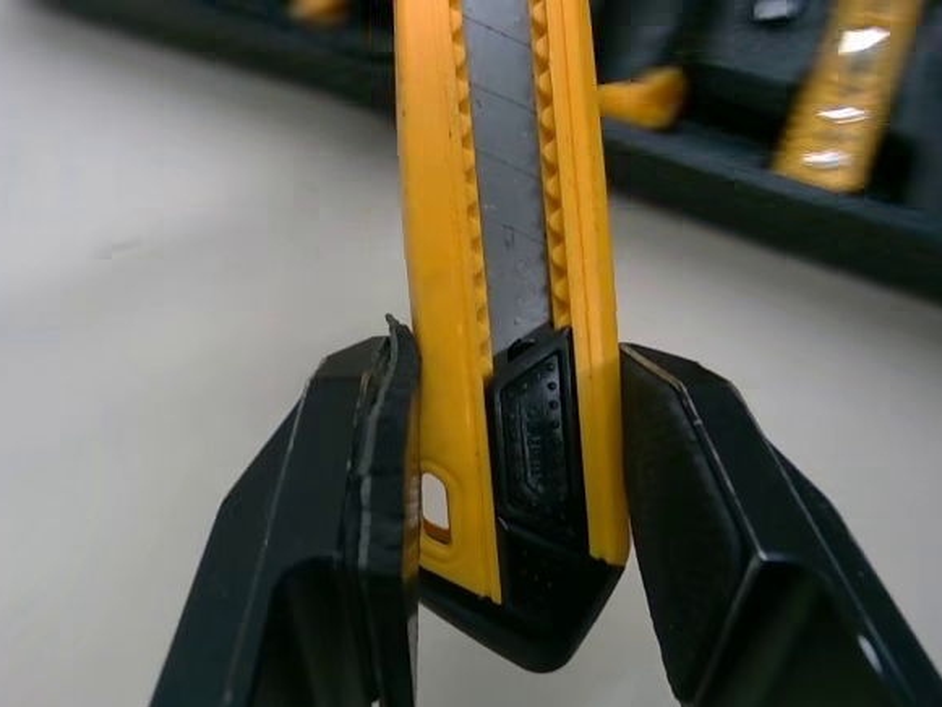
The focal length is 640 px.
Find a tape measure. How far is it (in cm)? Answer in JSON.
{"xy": [840, 112], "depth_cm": 17.3}
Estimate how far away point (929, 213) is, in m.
0.156
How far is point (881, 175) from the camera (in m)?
0.165
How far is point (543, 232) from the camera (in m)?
0.098
